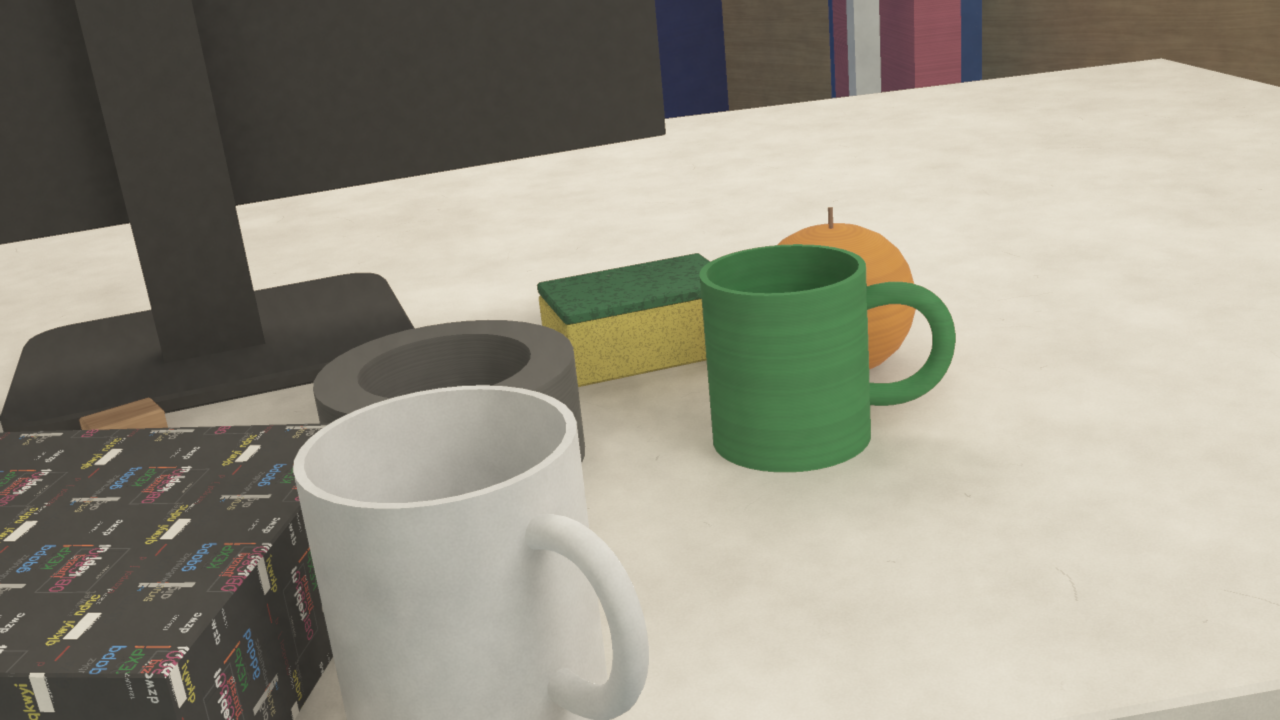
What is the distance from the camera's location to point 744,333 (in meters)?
0.52

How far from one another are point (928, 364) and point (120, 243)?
72.4 cm

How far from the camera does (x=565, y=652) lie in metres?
0.37

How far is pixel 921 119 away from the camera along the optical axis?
3.837ft

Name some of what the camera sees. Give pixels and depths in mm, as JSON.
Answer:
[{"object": "mug", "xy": [803, 354], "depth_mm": 512}]

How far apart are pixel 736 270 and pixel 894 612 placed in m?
0.19

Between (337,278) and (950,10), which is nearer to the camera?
(337,278)

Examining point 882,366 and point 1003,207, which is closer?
point 882,366

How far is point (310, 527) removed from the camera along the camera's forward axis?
358 millimetres

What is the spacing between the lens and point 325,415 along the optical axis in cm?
52.6

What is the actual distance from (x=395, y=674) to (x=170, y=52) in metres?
0.43

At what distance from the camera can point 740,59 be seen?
475.2 centimetres

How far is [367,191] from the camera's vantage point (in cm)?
110.6

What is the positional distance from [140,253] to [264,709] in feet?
1.23

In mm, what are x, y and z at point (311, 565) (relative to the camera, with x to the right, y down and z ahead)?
(-109, 68, 419)

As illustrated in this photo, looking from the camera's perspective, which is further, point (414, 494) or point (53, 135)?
point (53, 135)

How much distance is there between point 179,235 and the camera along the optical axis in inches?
26.99

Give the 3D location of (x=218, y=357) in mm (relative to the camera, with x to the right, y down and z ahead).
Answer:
(-235, -1, 705)
